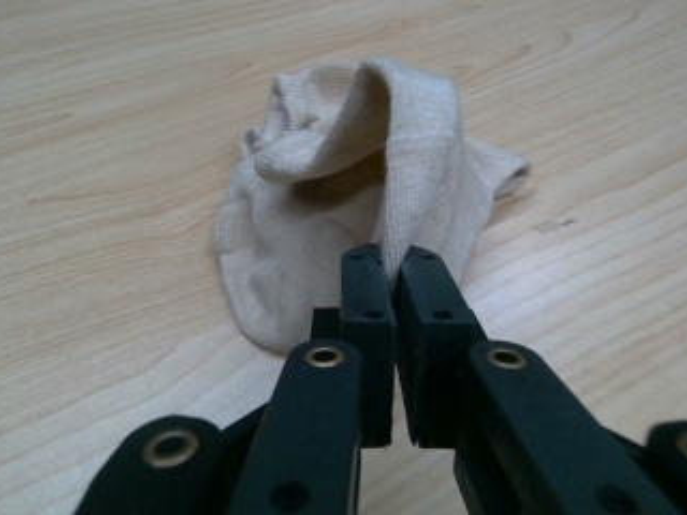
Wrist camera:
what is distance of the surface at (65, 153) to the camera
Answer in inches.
8.3 in
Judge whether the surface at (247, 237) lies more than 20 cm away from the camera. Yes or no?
No
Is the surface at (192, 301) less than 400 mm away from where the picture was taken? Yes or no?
Yes
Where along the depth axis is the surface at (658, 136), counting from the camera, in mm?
224 mm
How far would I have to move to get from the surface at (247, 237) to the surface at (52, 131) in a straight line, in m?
0.128 m
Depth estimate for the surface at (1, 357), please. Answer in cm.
14.8 cm
